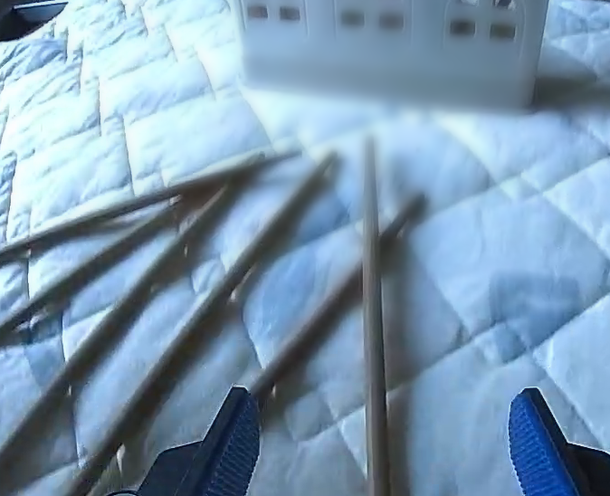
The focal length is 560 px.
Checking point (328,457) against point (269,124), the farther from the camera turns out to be point (269,124).
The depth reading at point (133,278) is 9.4 in.
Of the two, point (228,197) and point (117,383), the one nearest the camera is point (117,383).
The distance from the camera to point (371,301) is 8.3 in.
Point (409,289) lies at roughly 8.6 in from the camera.
